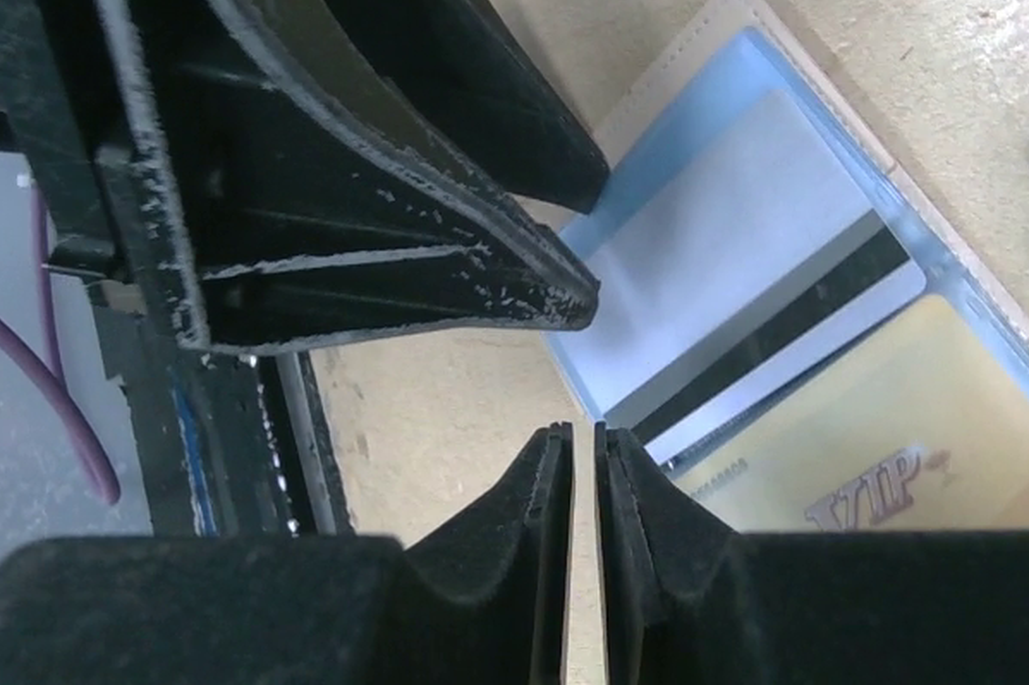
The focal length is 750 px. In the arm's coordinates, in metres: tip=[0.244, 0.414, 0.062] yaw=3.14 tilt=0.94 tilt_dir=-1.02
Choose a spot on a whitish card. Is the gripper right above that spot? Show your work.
Whitish card: at (729, 248)
Where the gripper would land: (702, 434)
Gap right in the image: about 0.009 m
Gap up in the image: about 0.047 m
Image right, in the arm's axes = (cos(yaw), sin(yaw)) = (cos(3.14), sin(3.14)) = (-1.000, 0.002)
Image up, in the arm's axes = (-sin(yaw), cos(yaw)) = (-0.002, -1.000)
Move = gap right * image right + gap up * image up = 0.009 * (-1.000, 0.002) + 0.047 * (-0.002, -1.000) = (-0.009, -0.047) m
Goal = tip + move = (0.244, 0.414) + (-0.009, -0.047) = (0.235, 0.367) m
Length of the move = sqrt((-0.009)^2 + (-0.047)^2) = 0.048 m
Lined up (within 0.02 m)? 0.048 >= 0.02, so no
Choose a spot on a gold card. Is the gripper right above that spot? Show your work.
Gold card: at (918, 454)
Where the gripper would land: (702, 434)
Gap right in the image: about 0.051 m
Gap up in the image: about 0.000 m
Image right, in the arm's axes = (cos(yaw), sin(yaw)) = (cos(3.14), sin(3.14)) = (-1.000, 0.002)
Image up, in the arm's axes = (-sin(yaw), cos(yaw)) = (-0.002, -1.000)
Move = gap right * image right + gap up * image up = 0.051 * (-1.000, 0.002) + 0.000 * (-0.002, -1.000) = (-0.051, 0.000) m
Goal = tip + move = (0.244, 0.414) + (-0.051, 0.000) = (0.193, 0.414) m
Length of the move = sqrt((-0.051)^2 + 0.000^2) = 0.051 m
Lined up (within 0.02 m)? 0.051 >= 0.02, so no
